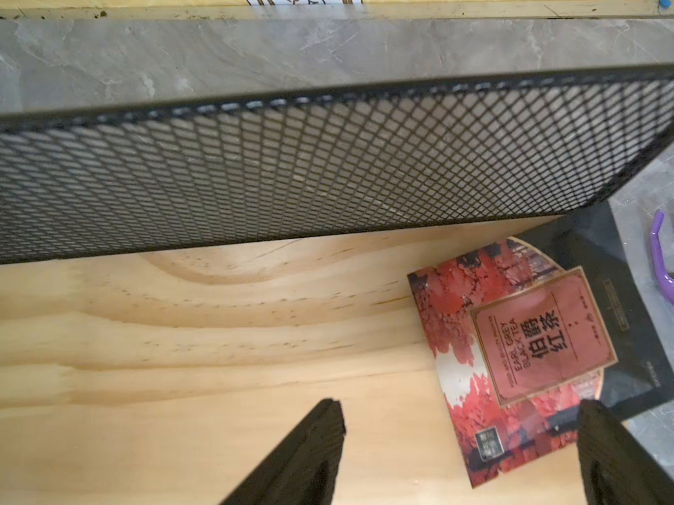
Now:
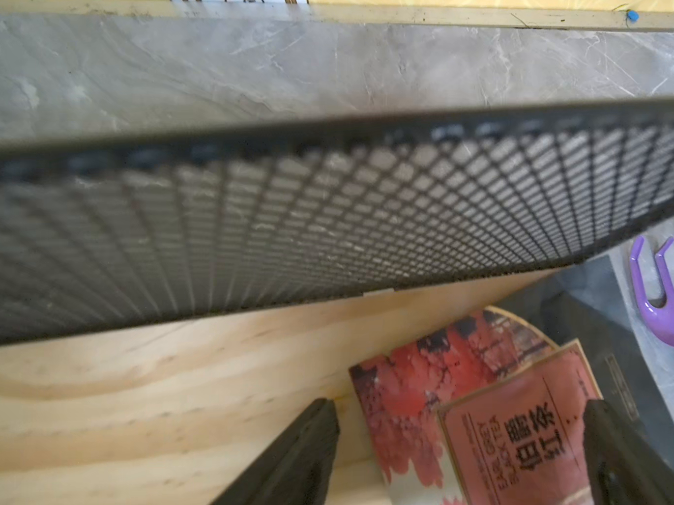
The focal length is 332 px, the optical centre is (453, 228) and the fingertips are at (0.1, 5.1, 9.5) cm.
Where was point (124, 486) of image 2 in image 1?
[259, 344]
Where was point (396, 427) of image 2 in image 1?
[440, 320]
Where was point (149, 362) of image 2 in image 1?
[272, 265]
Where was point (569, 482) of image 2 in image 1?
[569, 368]
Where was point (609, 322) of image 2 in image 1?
[608, 255]
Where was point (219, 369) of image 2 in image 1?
[317, 272]
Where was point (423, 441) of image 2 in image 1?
[460, 332]
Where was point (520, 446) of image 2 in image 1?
[532, 341]
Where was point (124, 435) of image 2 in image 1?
[258, 311]
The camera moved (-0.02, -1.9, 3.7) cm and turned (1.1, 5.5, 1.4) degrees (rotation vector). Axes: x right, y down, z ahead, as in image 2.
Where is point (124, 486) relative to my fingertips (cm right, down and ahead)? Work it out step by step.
Match in image 1: (259, 344)
Lens distortion: small
With the camera's turn undone = (259, 344) rotated by (-1.1, -5.5, -1.4) degrees = (215, 364)
Shift in y = 364 − 486 = -122 px
Pixels from centre = 364 − 228 = 136 px
Depth = (focal length × move down − pixels from centre × move ahead) ÷ shift = (332 × (-1.9) − 136 × 3.7) ÷ (-122) = (-630.8 − 503.2) ÷ (-122) = -1134 ÷ (-122) = 9.3 cm
Right of the camera ≈ -9.2 cm
Down from the camera ≈ 6.7 cm
From the fingertips = (right, down, depth) − fingertips = (-9.2, 6.7, 9.3) − (0.1, 5.1, 9.5) = (-9.3, 1.6, -0.2) cm
Would closing now pinch that exact spot? no
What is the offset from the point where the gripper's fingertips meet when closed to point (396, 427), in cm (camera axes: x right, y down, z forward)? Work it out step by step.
Match in image 1: (440, 320)
Lens distortion: small
With the camera's turn undone = (440, 320) rotated by (-1.1, -5.5, -1.4) degrees = (410, 328)
Shift in y = 328 − 427 = -99 px
Pixels from centre = 328 − 228 = 100 px
Depth = (focal length × move down − pixels from centre × move ahead) ÷ shift = (332 × (-1.9) − 100 × 3.7) ÷ (-99) = (-630.8 − 370) ÷ (-99) = -1000.8 ÷ (-99) = 10.1 cm
Right of the camera ≈ -1.7 cm
Down from the camera ≈ 5.7 cm
From the fingertips = (right, down, depth) − fingertips = (-1.7, 5.7, 10.1) − (0.1, 5.1, 9.5) = (-1.8, 0.6, 0.6) cm
Would closing now pinch that exact spot? yes
